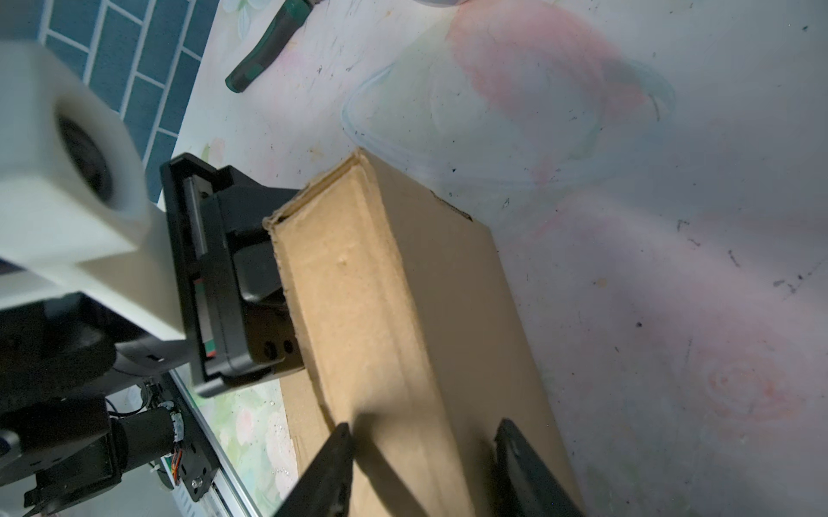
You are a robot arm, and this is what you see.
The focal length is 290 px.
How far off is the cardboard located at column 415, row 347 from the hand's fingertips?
3.3 cm.
